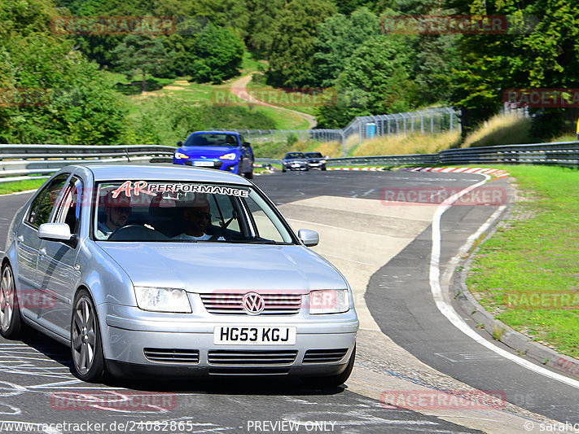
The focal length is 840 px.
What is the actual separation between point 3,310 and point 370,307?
5.75 m

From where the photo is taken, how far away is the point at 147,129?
175 ft

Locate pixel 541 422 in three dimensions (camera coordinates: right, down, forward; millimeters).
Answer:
(1989, 1622, 6640)

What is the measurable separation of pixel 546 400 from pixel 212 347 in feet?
11.7

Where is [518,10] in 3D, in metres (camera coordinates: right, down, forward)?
(12.11, -10.94, 44.44)

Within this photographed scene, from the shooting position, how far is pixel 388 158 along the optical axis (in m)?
60.7

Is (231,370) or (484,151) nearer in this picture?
(231,370)

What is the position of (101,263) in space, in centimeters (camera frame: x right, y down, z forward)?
(-135, 33, 602)

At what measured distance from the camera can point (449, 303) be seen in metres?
12.5

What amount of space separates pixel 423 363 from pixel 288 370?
11.3ft

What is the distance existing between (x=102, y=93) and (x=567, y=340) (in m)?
35.2

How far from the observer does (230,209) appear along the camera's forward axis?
7740 mm

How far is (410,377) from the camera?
8.11m

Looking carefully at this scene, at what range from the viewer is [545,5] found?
4337cm

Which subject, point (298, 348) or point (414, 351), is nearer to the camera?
point (298, 348)

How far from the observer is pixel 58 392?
5672 millimetres

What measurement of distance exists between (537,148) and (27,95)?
2316 cm

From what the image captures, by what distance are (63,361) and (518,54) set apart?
1658 inches

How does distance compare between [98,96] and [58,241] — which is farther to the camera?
[98,96]

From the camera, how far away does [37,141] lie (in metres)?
37.8

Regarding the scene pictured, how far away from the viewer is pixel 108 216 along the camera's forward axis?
6824 mm

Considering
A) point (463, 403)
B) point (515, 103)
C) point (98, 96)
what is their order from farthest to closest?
point (515, 103), point (98, 96), point (463, 403)

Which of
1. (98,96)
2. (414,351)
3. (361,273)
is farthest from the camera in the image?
(98,96)
